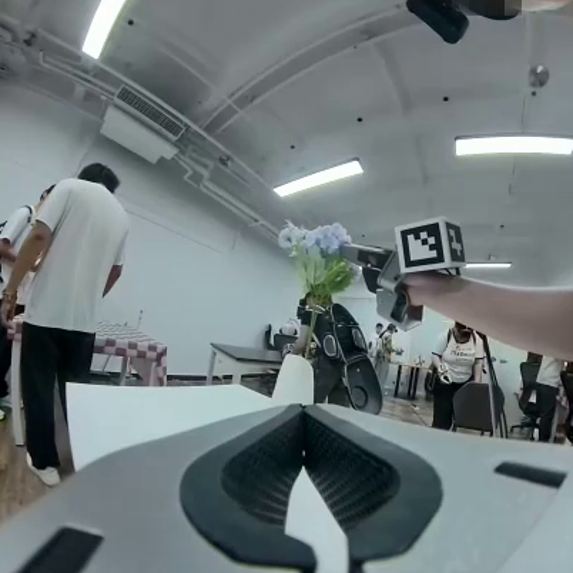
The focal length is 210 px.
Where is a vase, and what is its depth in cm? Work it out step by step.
Pixel: (294, 377)
Edge pixels: (277, 379), (312, 379)
Size in the image = 312 − 277 = 35 px
True size ≈ 5.9 cm
Depth = focal length × true size / size in the image = 210 × 5.9 / 35 = 35.4 cm
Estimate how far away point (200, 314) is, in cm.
319.4
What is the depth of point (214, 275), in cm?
335.1
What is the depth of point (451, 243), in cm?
22.6
